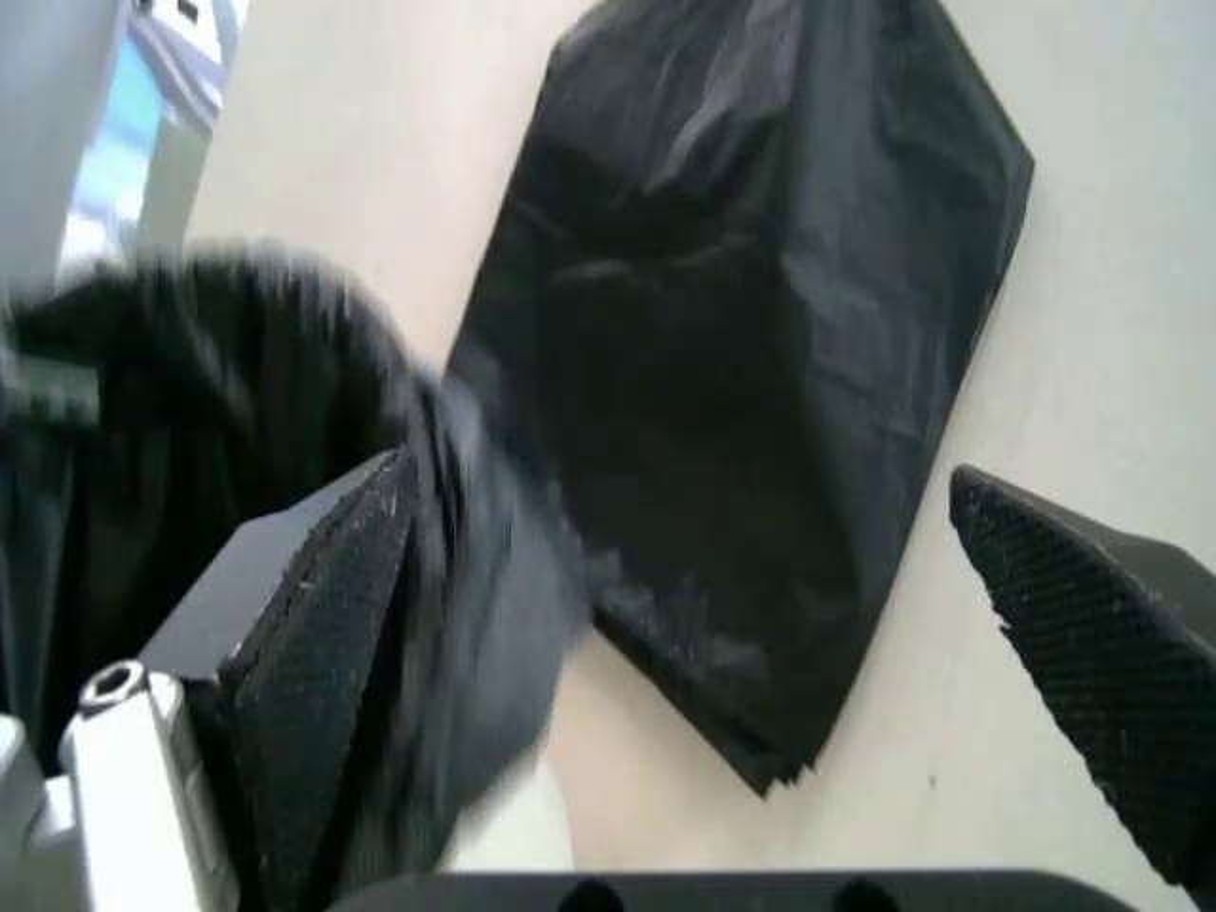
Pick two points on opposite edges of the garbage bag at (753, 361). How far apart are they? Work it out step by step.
Actual size ≈ 29.7 cm
Endpoints: (484, 263), (941, 430)
Apparent size = sqrt((941 - 484)^2 + (430 - 263)^2) = 487 px
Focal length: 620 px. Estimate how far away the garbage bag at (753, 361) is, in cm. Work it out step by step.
Distance = focal length * actual size / apparent size = 620 * 29.7 / 487 = 37.8 cm
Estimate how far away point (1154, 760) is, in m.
0.075
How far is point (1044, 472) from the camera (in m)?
0.315
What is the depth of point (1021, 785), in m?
0.311
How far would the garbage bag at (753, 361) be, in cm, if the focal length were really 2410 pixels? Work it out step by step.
Distance = focal length * actual size / apparent size = 2410 * 29.7 / 487 = 147.0 cm
